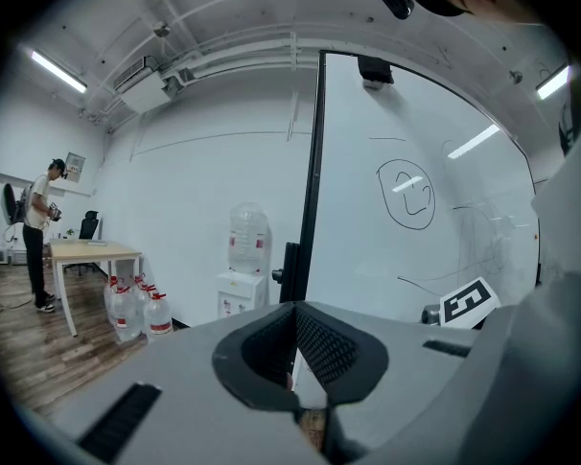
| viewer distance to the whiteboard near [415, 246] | 0.204 m |
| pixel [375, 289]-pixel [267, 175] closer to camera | pixel [375, 289] |
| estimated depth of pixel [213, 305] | 1.154 m |
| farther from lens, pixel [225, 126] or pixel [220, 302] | pixel [225, 126] |
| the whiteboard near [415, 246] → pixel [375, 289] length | 0.103 m |
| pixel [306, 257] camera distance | 0.224 m |
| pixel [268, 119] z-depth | 1.236 m |
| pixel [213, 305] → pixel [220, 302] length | 0.344 m |
